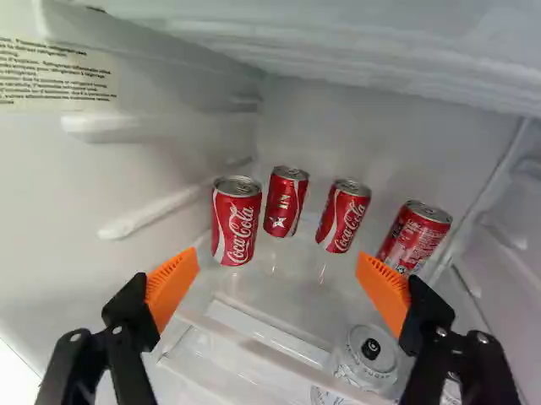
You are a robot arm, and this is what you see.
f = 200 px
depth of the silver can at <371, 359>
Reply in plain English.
Looks like 20.6 centimetres.
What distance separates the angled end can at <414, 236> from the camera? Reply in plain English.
The camera is 24.7 centimetres from the angled end can at <414, 236>.
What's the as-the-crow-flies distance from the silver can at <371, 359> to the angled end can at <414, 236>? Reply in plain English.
Roughly 14.7 centimetres.
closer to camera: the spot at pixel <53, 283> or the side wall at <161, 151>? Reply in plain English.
The spot at pixel <53, 283> sits closer.
